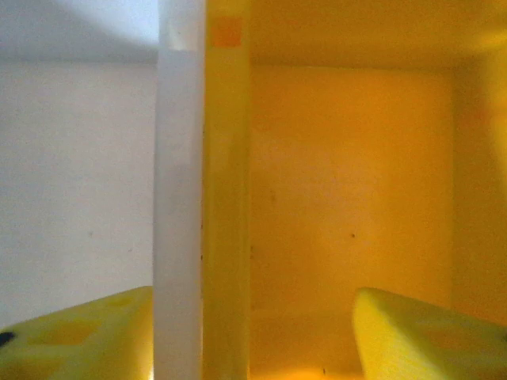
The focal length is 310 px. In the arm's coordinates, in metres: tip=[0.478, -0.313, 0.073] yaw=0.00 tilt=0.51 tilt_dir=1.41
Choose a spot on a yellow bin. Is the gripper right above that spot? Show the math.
Yellow bin: at (348, 174)
Going straight down, the gripper lands at: (249, 267)
Error right in the image ≈ 0.046 m
Error up in the image ≈ 0.043 m
Image right, in the arm's axes = (cos(yaw), sin(yaw)) = (cos(0.00), sin(0.00)) = (1.000, 0.000)
Image up, in the arm's axes = (-sin(yaw), cos(yaw)) = (0.000, 1.000)
Move = error right × image right + error up × image up = 0.046 × (1.000, 0.000) + 0.043 × (0.000, 1.000) = (0.046, 0.043) m
Goal = tip + move = (0.478, -0.313) + (0.046, 0.043) = (0.524, -0.270) m
Distance to move = √(0.046² + 0.043²) = 0.063 m
Lined up (within 0.02 m)? 0.063 ≥ 0.02, so no
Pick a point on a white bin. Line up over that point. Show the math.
White bin: at (79, 198)
Going straight down, the gripper lands at: (249, 267)
Error right in the image ≈ -0.077 m
Error up in the image ≈ 0.032 m
Image right, in the arm's axes = (cos(yaw), sin(yaw)) = (cos(0.00), sin(0.00)) = (1.000, 0.000)
Image up, in the arm's axes = (-sin(yaw), cos(yaw)) = (0.000, 1.000)
Move = error right × image right + error up × image up = -0.077 × (1.000, 0.000) + 0.032 × (0.000, 1.000) = (-0.077, 0.032) m
Goal = tip + move = (0.478, -0.313) + (-0.077, 0.032) = (0.401, -0.281) m
Distance to move = √((-0.077)² + 0.032²) = 0.083 m
Lined up before moving (within 0.02 m)? 0.083 ≥ 0.02, so no
